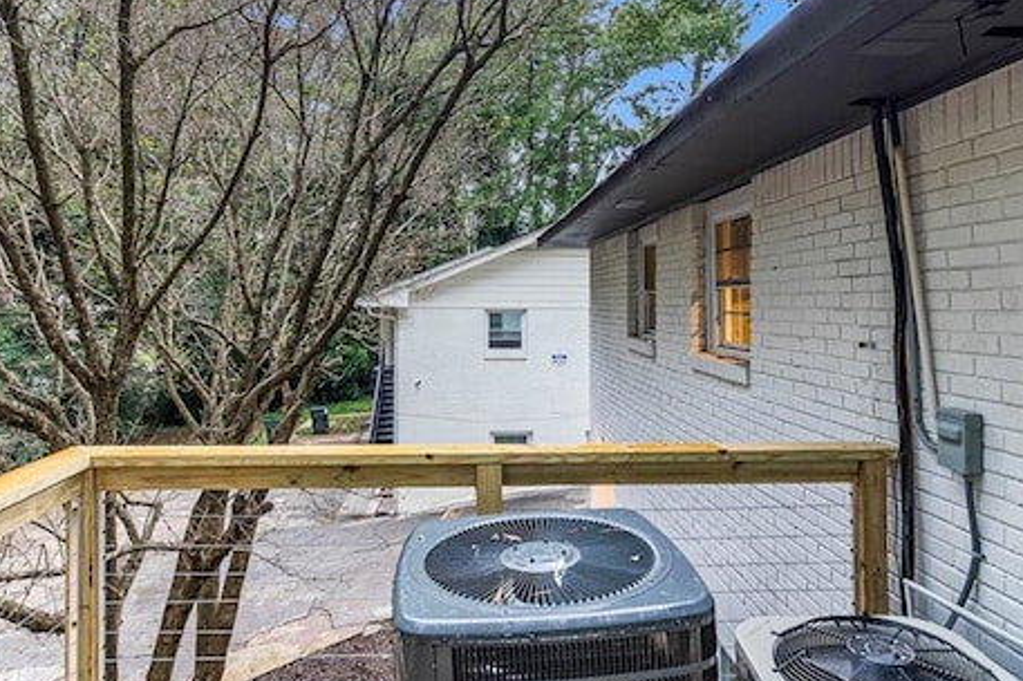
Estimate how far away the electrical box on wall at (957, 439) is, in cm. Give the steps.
Edges: (959, 408), (960, 477)
Real size ≈ 21.7 cm
Size in pixels = √((960 - 959)² + (477 - 408)²) = 69 px
Focal length ≈ 790 px
Depth = focal length · real size / size in pixels = 790 · 21.7 / 69 = 248.4 cm
